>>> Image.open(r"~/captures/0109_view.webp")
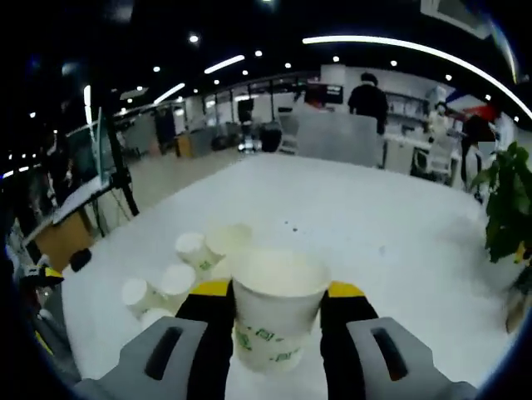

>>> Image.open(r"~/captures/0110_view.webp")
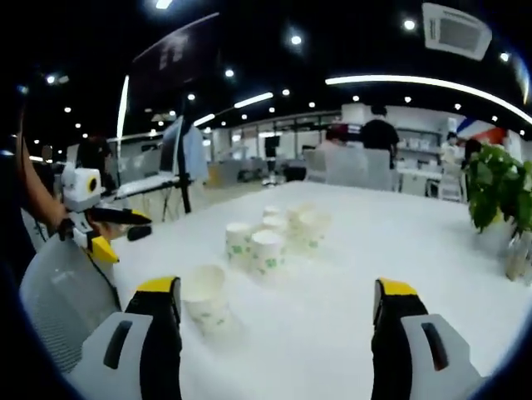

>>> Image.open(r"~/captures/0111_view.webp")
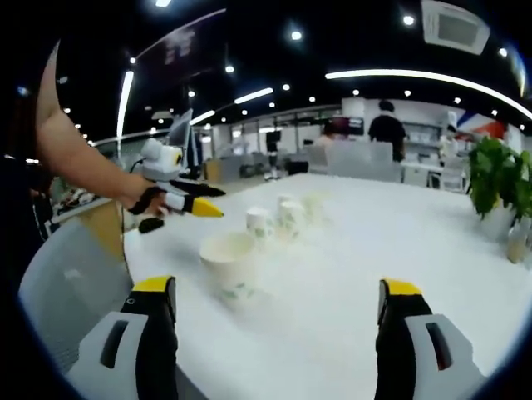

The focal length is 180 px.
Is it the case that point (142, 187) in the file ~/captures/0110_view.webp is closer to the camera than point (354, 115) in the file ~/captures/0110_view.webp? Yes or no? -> Yes
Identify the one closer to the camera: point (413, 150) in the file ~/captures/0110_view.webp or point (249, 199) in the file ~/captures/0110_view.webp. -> Point (249, 199) in the file ~/captures/0110_view.webp sits closer.
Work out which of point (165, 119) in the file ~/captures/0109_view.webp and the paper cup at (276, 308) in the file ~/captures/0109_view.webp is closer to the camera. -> The paper cup at (276, 308) in the file ~/captures/0109_view.webp is nearer.
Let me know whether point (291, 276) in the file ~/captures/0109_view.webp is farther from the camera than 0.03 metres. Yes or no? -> Yes
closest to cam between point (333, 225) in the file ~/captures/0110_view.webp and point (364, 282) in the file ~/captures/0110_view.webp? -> Point (364, 282) in the file ~/captures/0110_view.webp, it seems.
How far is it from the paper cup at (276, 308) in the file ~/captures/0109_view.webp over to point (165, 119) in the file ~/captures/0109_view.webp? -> It comes to 5.901 metres.
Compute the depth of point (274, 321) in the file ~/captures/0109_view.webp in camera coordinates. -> That's 0.074 metres.
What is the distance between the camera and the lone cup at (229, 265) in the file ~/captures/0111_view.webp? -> Its depth is about 0.177 metres.
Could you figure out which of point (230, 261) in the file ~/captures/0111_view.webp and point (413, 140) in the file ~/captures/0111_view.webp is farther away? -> Point (413, 140) in the file ~/captures/0111_view.webp, by depth.
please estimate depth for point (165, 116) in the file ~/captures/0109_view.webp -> The depth is 4.172 metres.
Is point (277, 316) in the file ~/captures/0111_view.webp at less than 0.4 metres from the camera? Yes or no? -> Yes
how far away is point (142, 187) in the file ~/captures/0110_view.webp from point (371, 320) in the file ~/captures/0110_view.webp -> My estimate is 0.769 metres.
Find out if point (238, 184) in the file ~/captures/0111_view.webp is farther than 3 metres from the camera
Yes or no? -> Yes
